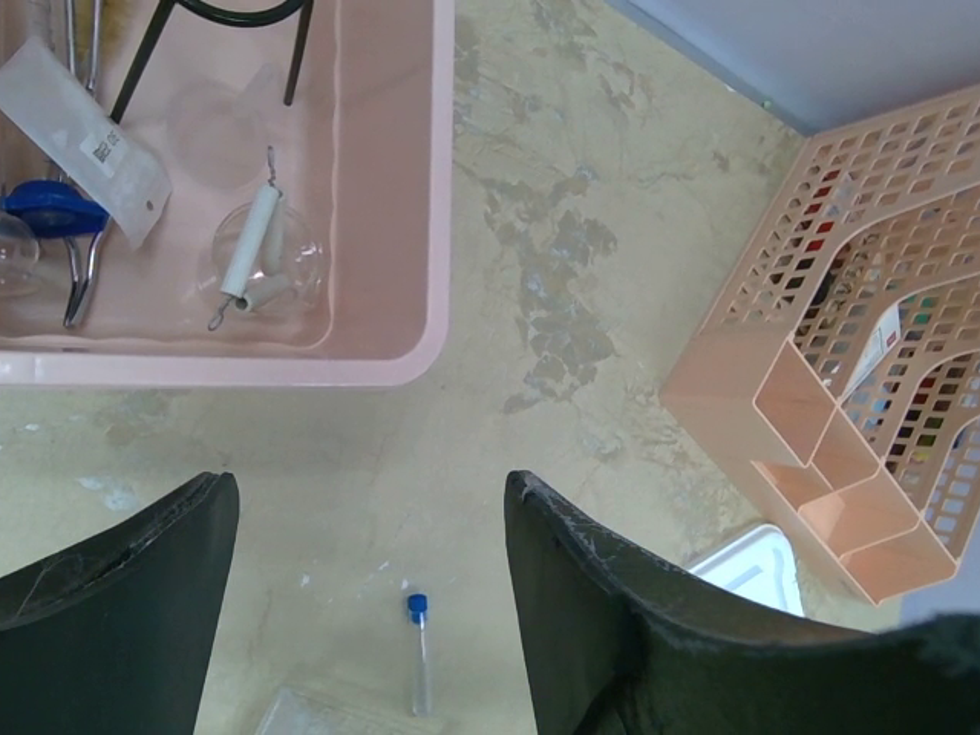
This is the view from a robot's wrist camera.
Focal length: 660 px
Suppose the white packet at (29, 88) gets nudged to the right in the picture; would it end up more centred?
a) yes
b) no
a
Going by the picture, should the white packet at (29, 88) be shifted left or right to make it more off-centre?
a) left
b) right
a
